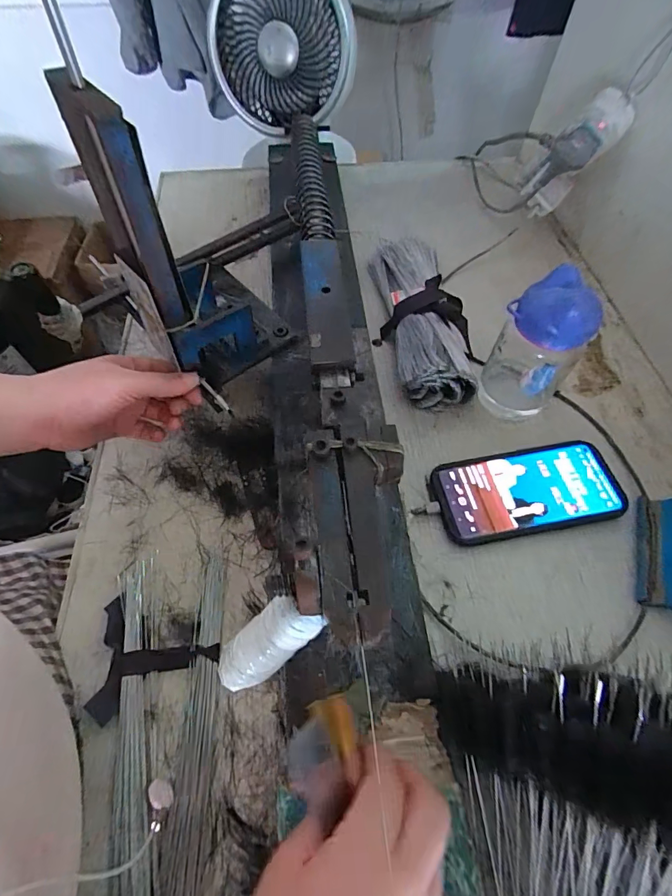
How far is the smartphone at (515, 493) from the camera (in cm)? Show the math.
Edge pixels: (437, 508), (614, 474)
Physical size parallel to the image plane ≈ 16.7 cm
Size in pixels = √((614 − 437)² + (508 − 474)²) = 180 px
Focal length ≈ 410 px
Depth = focal length × physical size / size in pixels = 410 × 16.7 / 180 = 38.0 cm
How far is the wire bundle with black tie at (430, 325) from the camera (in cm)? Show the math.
Edge pixels: (405, 239), (436, 411)
Physical size parallel to the image plane ≈ 20.1 cm
Size in pixels = √((436 − 405)² + (411 − 239)²) = 175 px
Depth = focal length × physical size / size in pixels = 410 × 20.1 / 175 = 47.1 cm
